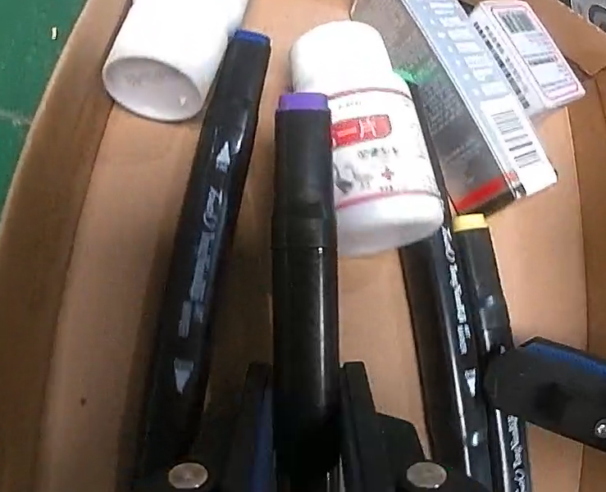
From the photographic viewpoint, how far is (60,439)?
3.83 inches

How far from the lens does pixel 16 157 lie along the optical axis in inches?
4.37

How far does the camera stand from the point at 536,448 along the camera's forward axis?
14.3 cm

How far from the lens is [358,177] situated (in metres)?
0.109

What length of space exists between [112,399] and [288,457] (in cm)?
4.2

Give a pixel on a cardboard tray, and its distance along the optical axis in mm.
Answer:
(37,316), 93 mm

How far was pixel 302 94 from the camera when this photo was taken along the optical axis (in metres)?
0.109

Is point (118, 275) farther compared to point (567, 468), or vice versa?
point (567, 468)

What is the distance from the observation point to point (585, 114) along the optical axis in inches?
7.54

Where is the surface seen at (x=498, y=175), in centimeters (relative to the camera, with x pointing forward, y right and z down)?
(13.2, 5.4, -1.9)

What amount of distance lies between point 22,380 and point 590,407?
0.131 m

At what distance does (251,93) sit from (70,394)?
0.082 metres

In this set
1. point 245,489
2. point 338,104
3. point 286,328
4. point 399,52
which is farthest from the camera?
point 399,52

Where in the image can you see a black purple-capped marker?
(303, 267)

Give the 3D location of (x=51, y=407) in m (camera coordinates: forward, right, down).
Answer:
(0.098, -0.056, 0.036)

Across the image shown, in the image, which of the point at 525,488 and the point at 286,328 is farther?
the point at 525,488

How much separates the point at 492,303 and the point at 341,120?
6.3 cm

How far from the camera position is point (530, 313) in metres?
0.156

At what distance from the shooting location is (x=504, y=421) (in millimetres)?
121

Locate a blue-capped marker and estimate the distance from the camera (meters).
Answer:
(219, 218), 0.108 meters
